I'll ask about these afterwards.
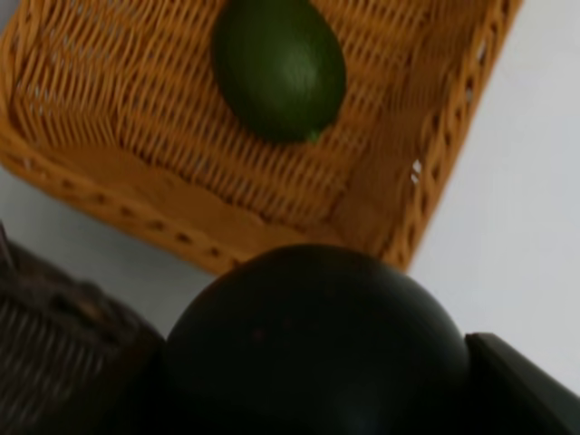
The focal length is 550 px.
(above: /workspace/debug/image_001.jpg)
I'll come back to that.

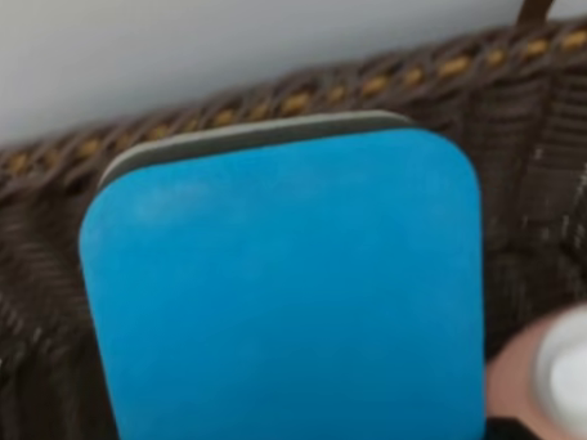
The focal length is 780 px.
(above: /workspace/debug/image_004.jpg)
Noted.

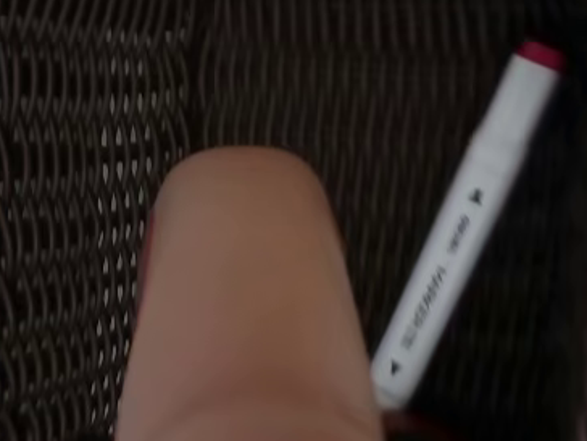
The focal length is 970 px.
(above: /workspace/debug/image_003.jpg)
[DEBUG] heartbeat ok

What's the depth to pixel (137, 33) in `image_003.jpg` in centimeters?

30.4 cm

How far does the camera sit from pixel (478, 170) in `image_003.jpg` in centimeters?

28.1 cm

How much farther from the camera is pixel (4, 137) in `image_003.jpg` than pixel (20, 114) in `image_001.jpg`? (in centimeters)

4.2 cm

